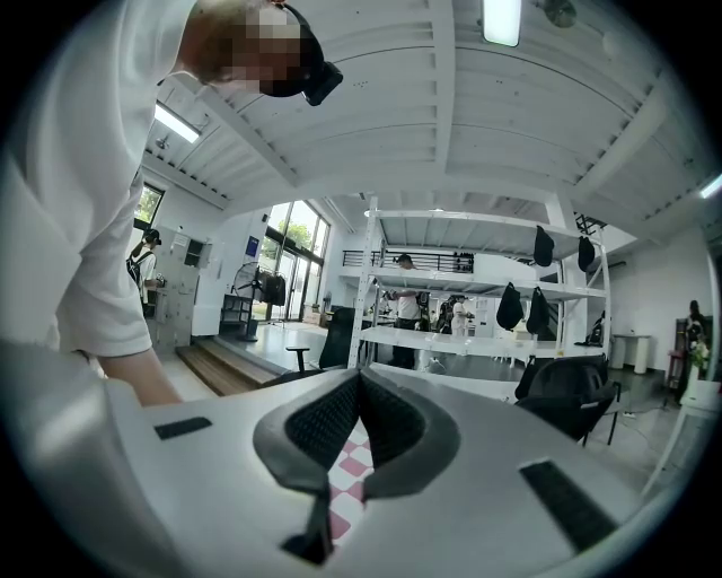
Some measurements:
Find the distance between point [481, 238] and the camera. 1.19 m from the camera.
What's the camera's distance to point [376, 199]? Approximately 1.16 m.
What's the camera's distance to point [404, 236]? It's about 1.42 m away.
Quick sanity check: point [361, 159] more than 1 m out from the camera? yes
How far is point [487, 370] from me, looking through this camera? I'd estimate 2.54 m.
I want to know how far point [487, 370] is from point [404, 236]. It comes to 3.01 m.
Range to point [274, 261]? Its depth is about 4.50 m.
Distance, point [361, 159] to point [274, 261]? That's roughly 3.80 m.
